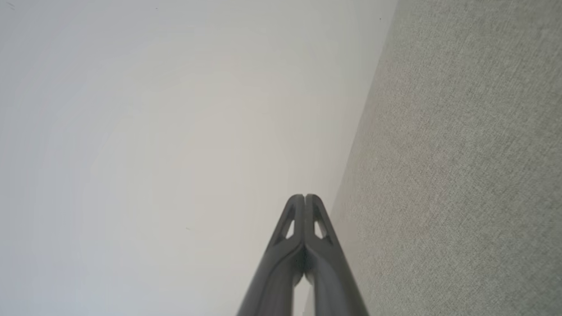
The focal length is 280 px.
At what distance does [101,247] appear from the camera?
67.6cm

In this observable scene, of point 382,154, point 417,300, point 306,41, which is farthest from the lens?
point 306,41

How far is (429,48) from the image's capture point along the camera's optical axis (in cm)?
22.7

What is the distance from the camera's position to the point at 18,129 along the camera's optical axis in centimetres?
54.4

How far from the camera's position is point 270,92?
1.743ft

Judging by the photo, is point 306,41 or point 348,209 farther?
point 306,41

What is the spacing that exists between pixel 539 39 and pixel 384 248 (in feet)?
0.664

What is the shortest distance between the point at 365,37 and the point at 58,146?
0.629m

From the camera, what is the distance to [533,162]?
0.416ft

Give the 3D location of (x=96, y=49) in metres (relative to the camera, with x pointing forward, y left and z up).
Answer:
(0.499, 0.323, 0.191)

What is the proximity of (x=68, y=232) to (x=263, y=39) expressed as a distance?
61.2 cm

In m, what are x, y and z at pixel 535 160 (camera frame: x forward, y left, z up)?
(0.125, -0.126, -0.002)

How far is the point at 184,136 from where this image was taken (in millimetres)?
572

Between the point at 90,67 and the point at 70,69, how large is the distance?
38 mm

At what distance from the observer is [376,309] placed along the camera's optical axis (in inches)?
10.56

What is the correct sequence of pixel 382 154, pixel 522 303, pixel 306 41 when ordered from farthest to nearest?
pixel 306 41 → pixel 382 154 → pixel 522 303

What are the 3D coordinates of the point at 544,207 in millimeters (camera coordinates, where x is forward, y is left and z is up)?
(120, -125, -24)

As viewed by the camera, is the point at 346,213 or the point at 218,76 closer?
the point at 346,213

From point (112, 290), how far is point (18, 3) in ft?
2.166

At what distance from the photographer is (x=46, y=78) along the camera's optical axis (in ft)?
1.692

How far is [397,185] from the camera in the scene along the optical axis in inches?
9.80

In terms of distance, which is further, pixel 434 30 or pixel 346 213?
pixel 346 213

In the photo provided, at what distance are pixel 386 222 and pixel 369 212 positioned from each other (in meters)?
0.045
